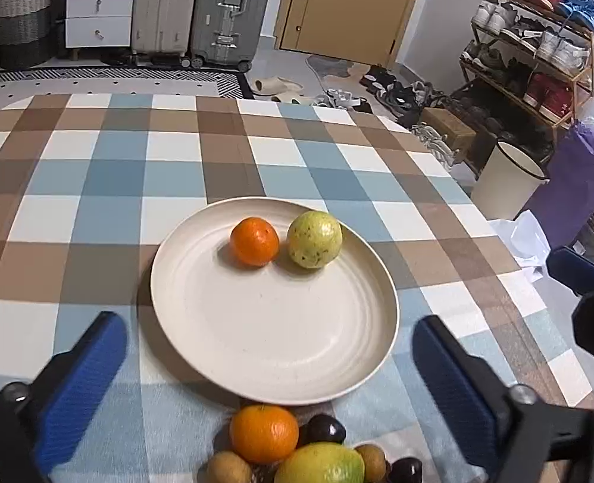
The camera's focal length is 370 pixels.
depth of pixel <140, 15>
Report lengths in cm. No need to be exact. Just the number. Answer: 169
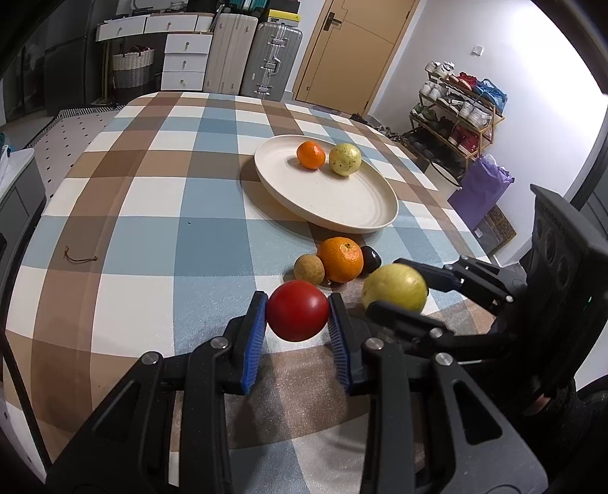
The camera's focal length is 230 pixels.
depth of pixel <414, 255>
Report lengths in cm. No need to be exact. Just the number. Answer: 32
